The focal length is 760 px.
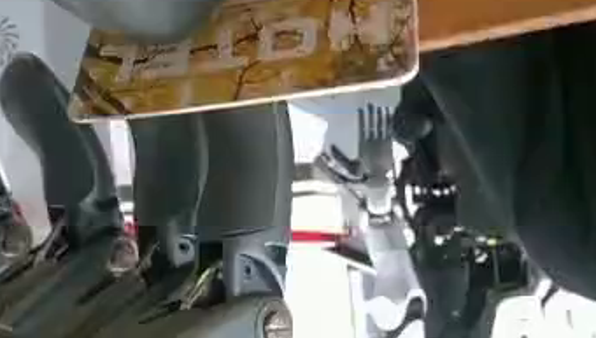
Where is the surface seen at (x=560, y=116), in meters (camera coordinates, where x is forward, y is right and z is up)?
(0.768, 0.253, 0.051)

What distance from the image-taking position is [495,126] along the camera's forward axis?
2.520 feet

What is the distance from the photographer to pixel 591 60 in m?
0.768

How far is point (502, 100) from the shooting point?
0.762 m

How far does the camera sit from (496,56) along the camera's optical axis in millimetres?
759

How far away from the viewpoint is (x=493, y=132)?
0.771 meters

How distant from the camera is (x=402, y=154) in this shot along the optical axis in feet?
7.518

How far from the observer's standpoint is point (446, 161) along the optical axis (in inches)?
88.32

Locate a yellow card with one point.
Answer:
(270, 21)

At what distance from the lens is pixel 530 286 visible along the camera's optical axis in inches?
89.73
